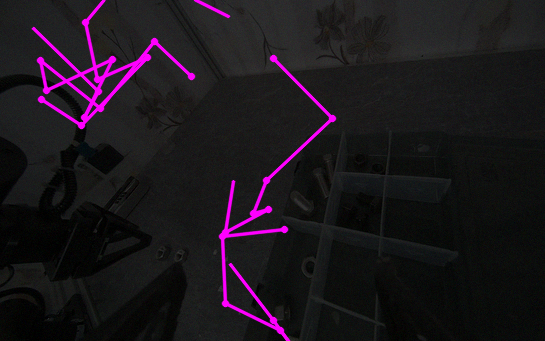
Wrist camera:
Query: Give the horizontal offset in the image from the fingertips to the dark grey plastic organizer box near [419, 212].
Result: The horizontal offset in the image from the tool tip to the dark grey plastic organizer box near [419, 212] is 0.185 metres right.
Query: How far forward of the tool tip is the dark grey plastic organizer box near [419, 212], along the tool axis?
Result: The axial distance from the jaws to the dark grey plastic organizer box near [419, 212] is 0.138 metres.
